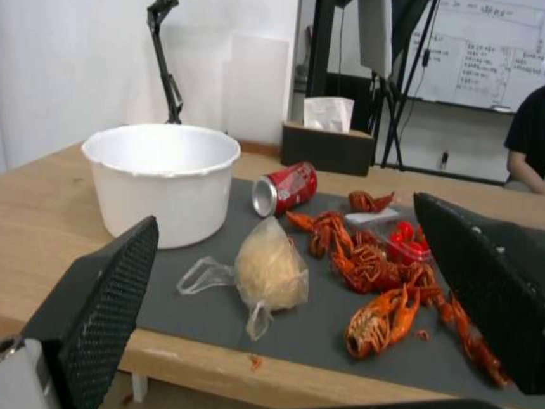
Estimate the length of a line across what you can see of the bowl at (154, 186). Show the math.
Actual size ≈ 18.7 cm
Edges: (95, 186), (230, 186)
Apparent size = 230 − 95 = 135 px
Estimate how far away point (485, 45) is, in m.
2.391
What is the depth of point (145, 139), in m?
0.559
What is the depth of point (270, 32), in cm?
82.6
